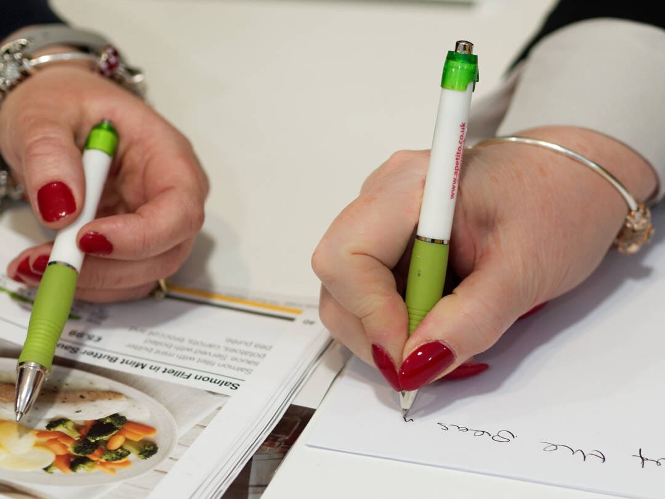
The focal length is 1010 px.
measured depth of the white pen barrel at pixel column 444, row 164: 33 cm
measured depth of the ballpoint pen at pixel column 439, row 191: 34 cm
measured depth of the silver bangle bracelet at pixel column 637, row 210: 40 cm
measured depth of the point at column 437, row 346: 33 cm
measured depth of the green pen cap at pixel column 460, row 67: 33 cm
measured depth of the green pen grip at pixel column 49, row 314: 36 cm
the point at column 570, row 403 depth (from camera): 36 cm
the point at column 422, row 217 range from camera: 34 cm
